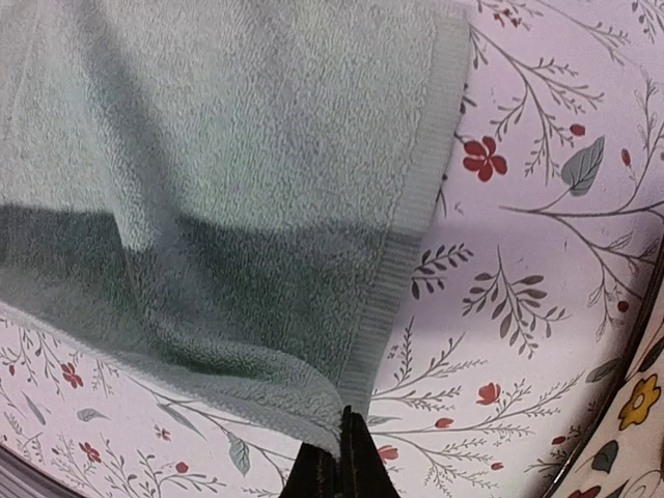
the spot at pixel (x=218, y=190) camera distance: 5.4 inches
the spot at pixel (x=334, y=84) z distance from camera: 5.1 inches
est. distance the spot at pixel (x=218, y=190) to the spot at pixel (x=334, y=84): 2.5 inches
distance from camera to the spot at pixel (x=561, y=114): 4.9 inches
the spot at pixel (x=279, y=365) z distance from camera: 5.6 inches
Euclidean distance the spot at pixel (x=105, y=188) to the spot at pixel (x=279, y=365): 4.5 inches
